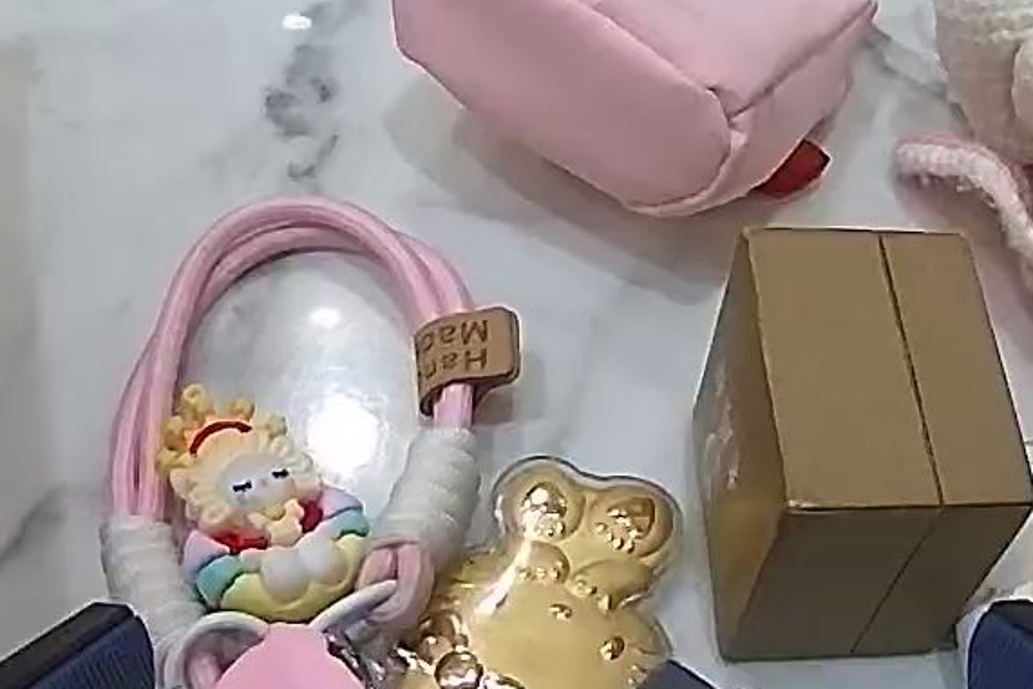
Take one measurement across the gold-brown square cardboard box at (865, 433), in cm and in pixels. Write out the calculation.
Physical size ≈ 7.9 cm
Opposite edges: (854, 228), (877, 656)
Apparent size = √((877 − 854)² + (656 − 228)²) = 429 px
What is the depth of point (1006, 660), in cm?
12.4
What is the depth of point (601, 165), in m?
0.278
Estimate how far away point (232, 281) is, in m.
0.289
